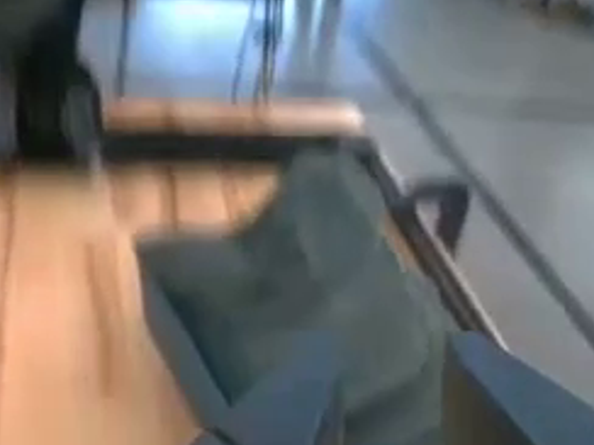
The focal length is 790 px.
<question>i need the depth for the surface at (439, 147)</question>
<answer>The range from the camera to the surface at (439, 147) is 2.81 metres.</answer>
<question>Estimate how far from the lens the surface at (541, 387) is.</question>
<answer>Judging by eye, the surface at (541, 387) is 0.09 metres from the camera.</answer>
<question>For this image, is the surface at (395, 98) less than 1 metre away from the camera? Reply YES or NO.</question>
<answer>NO.</answer>
